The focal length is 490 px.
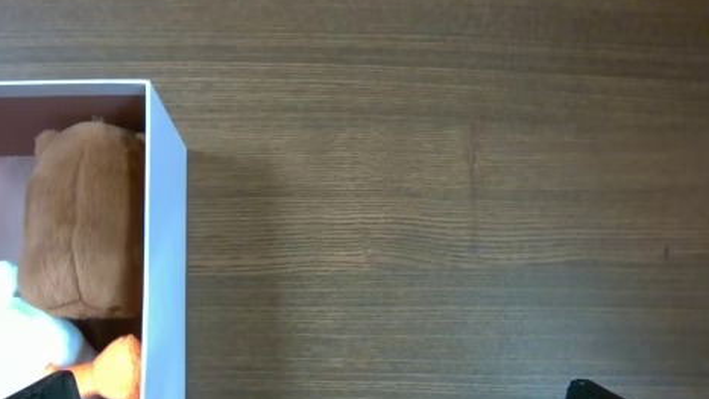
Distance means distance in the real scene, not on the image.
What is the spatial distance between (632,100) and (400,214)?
0.202m

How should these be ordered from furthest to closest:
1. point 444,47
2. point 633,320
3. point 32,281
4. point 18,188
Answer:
point 444,47 > point 633,320 > point 18,188 > point 32,281

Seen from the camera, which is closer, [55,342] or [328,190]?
[55,342]

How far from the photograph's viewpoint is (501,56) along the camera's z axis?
37.7 centimetres

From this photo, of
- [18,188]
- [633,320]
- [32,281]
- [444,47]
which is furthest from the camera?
[444,47]

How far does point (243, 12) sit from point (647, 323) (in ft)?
1.161

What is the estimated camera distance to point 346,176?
33.5 centimetres

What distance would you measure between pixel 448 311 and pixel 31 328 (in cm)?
23.7

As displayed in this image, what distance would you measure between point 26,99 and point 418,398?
0.902 ft

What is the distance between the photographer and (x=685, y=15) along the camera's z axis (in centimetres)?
40.9

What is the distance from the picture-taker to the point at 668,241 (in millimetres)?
352

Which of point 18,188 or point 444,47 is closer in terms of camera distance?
point 18,188

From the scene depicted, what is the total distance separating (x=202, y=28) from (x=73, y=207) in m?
0.178

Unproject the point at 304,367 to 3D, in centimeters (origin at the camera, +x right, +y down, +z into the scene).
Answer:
(-3.1, 10.3, 29.7)

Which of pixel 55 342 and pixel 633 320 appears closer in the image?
pixel 55 342

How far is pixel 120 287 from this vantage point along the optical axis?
23.8 centimetres

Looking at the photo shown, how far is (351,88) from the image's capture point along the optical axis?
35.4 centimetres

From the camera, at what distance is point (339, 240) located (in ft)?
1.057

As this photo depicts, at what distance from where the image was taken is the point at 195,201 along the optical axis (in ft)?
1.042

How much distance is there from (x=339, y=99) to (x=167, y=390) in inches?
8.54

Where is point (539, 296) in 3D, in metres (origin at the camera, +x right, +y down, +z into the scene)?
(0.122, 0.064, 0.329)

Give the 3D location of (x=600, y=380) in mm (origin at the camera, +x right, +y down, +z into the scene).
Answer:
(157, 116, 318)

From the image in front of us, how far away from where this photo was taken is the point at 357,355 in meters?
0.303
